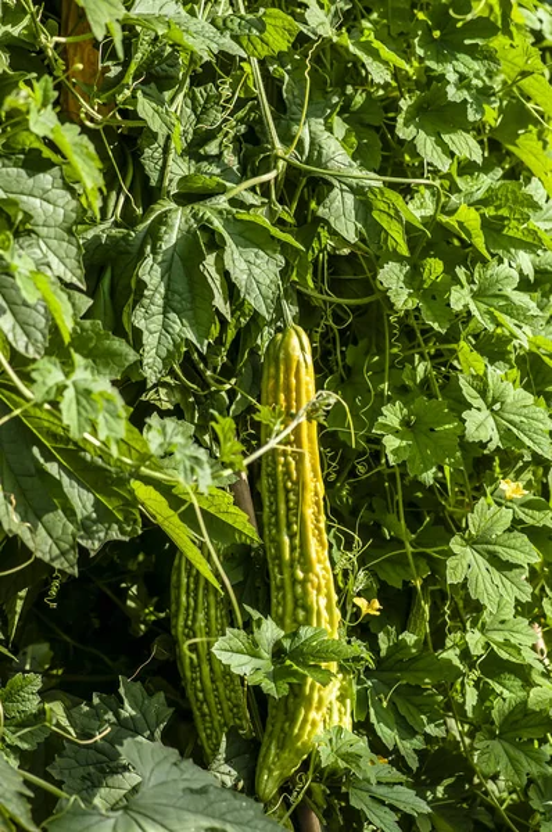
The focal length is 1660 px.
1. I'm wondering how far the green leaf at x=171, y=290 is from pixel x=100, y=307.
47 mm.
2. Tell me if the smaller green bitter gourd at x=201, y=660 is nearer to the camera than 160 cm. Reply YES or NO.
YES.
